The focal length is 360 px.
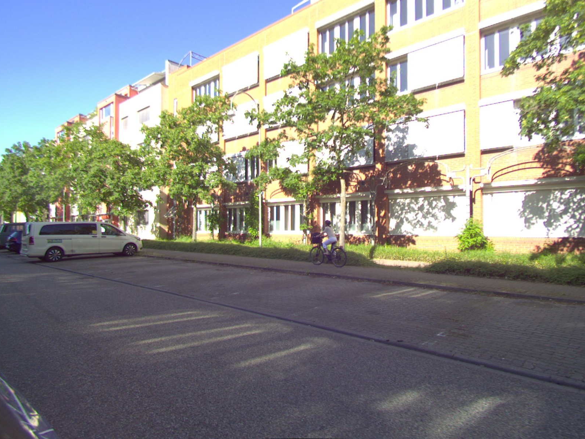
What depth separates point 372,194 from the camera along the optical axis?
18.4 m

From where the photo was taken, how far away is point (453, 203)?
55.0 ft

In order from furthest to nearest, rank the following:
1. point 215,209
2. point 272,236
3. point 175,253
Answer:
point 215,209 > point 272,236 > point 175,253

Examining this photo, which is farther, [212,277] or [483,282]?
[212,277]

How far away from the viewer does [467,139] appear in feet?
52.5

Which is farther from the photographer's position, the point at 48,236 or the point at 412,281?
the point at 48,236

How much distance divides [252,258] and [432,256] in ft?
27.2

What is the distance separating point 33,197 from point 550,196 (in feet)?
163

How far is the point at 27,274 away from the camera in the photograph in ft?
43.1

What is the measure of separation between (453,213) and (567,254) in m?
4.88

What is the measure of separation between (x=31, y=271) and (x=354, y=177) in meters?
15.2

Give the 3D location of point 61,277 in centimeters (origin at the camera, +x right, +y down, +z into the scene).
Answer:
(-769, 186, 1247)

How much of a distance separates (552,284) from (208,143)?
19.5m

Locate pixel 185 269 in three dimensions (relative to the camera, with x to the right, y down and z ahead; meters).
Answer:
(-4.04, 1.84, 13.97)

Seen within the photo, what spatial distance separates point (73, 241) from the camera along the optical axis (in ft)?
59.3

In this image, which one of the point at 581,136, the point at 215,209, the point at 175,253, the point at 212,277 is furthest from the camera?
the point at 215,209

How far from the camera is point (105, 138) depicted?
35.4 metres

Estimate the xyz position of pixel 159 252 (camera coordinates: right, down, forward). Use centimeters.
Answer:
(-784, 191, 2181)

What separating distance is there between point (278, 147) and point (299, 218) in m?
8.64

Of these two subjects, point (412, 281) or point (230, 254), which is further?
point (230, 254)

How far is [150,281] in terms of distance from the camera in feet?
36.5

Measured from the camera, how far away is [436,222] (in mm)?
17295

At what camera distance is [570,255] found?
12.7 meters
